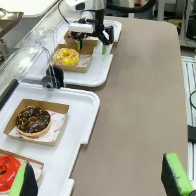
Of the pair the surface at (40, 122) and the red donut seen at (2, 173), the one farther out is the surface at (40, 122).
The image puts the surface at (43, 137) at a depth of 56.8 centimetres.
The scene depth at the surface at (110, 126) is 63.9 centimetres.
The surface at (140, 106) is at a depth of 70.9 centimetres.
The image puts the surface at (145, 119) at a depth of 66.8 centimetres.
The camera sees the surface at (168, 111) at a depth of 69.4 centimetres.
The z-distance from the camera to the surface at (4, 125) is 58.8 centimetres.
